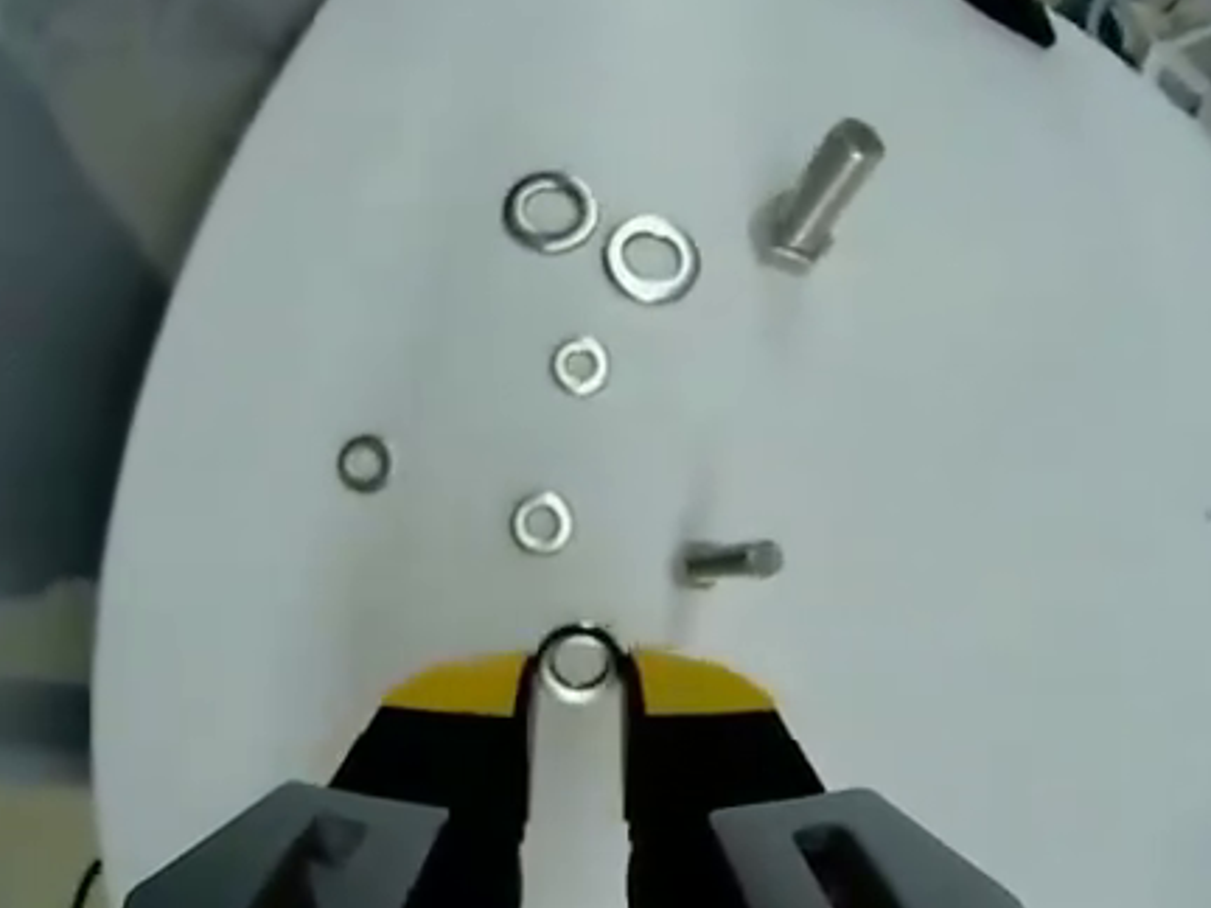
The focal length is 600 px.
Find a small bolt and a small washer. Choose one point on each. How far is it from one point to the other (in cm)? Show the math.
Small bolt: pixel (752, 556), depth ≈ 12.4 cm
Small washer: pixel (640, 228), depth ≈ 21.5 cm
Difference in the image plane ≈ 9.9 cm
Depth difference = 21.5 − 12.4 = 9.1 cm
Total distance = √(difference in the image plane² + depth difference²) = √(9.9² + 9.1²) = 13.4 cm
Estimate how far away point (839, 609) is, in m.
0.178
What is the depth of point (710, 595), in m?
0.178
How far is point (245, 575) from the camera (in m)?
0.173
